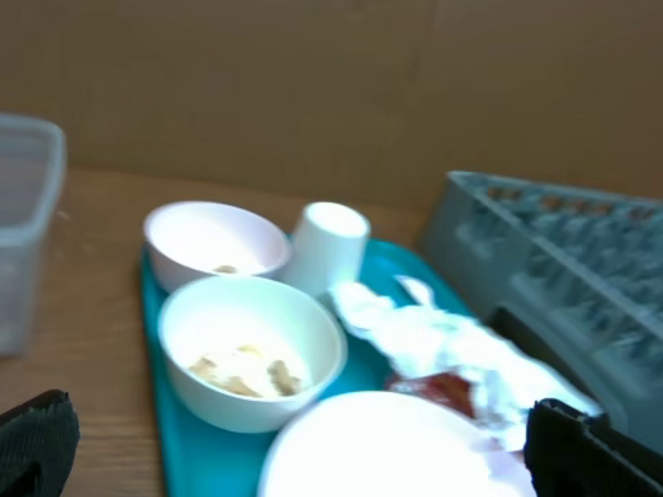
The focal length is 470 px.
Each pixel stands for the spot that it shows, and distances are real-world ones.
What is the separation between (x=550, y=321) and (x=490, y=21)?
0.395 meters

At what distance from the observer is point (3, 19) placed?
450 mm

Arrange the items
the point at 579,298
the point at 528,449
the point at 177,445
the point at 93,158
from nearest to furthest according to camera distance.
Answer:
the point at 528,449 → the point at 177,445 → the point at 579,298 → the point at 93,158

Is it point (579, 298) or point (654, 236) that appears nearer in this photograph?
point (579, 298)

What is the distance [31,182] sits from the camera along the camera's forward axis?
15.08 inches

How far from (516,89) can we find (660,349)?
438 millimetres

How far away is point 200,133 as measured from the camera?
0.571 meters

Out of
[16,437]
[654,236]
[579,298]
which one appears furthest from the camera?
[654,236]

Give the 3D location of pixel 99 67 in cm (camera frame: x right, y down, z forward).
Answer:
(-25.2, -19.7, 49.8)

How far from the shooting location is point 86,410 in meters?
0.274

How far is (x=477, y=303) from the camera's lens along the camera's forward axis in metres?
0.515

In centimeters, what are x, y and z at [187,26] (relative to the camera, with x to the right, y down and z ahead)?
(-15.8, -24.1, 50.5)

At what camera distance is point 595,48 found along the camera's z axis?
2.242ft

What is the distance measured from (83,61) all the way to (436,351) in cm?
46.2

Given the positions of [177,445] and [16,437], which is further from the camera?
[177,445]

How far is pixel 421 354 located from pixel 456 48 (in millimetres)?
442

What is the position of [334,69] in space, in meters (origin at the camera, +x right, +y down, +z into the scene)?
(0.003, -0.220, 0.582)

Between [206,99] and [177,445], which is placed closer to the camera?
[177,445]

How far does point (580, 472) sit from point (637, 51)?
0.813 m

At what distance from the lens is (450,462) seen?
316 millimetres

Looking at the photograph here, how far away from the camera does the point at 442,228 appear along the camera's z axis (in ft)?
1.886

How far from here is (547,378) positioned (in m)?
0.347

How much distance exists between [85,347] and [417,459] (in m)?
0.235
